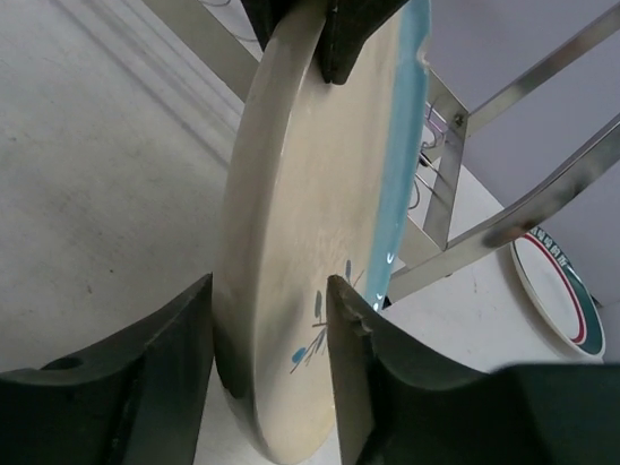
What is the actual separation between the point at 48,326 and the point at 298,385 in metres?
0.125

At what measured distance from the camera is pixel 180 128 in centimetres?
32.3

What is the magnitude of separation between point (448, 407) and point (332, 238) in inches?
5.18

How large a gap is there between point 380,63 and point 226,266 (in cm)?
12.4

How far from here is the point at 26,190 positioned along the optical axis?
225mm

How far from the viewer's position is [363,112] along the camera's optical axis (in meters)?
0.180

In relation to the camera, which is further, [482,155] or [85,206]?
[482,155]

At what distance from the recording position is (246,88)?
0.297 m

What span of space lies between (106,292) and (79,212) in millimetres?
49

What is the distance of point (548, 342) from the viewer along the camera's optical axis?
541 mm

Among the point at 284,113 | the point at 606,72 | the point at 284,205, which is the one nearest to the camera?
the point at 284,113

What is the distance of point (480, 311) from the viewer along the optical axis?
18.58 inches

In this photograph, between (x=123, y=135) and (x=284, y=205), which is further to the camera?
(x=123, y=135)

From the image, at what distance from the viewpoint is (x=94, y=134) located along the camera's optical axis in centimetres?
27.1

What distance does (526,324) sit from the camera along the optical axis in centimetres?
53.0

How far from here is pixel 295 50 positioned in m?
0.101

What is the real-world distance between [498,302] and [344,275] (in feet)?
1.208

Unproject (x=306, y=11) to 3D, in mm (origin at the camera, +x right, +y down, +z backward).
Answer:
(-1, -52, -104)

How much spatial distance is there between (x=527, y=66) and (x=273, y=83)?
58.1 centimetres

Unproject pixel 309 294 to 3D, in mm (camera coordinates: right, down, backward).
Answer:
(0, 22, -159)

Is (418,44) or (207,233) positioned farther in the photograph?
(207,233)

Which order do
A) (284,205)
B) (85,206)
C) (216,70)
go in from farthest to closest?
(216,70) → (85,206) → (284,205)

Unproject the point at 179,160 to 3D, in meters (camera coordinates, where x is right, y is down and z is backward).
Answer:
(-0.091, -0.051, -0.306)
